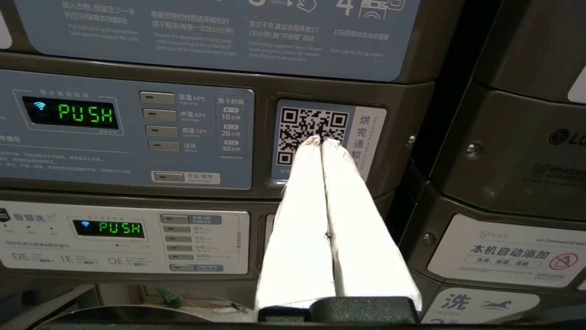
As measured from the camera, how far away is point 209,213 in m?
0.32

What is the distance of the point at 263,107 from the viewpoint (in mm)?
260

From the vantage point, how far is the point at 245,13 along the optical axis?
217 mm

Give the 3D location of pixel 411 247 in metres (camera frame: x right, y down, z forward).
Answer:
(0.166, 0.113, 0.419)

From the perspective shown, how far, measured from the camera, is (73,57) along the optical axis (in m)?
0.23

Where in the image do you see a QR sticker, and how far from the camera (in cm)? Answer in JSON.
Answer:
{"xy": [313, 128], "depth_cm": 27.9}

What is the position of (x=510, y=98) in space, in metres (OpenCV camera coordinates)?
(0.207, -0.066, 0.284)

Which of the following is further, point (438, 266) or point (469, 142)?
point (438, 266)

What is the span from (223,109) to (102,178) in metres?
0.14

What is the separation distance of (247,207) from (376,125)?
15.8cm

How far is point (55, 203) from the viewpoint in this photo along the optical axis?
0.993 feet

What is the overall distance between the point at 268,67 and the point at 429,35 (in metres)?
0.14

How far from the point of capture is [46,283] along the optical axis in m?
0.37

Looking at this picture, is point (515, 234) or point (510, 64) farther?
point (515, 234)

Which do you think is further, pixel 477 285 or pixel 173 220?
pixel 477 285

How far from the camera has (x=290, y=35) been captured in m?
0.23

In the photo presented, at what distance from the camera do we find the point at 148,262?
0.36m

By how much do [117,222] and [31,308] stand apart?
0.26m
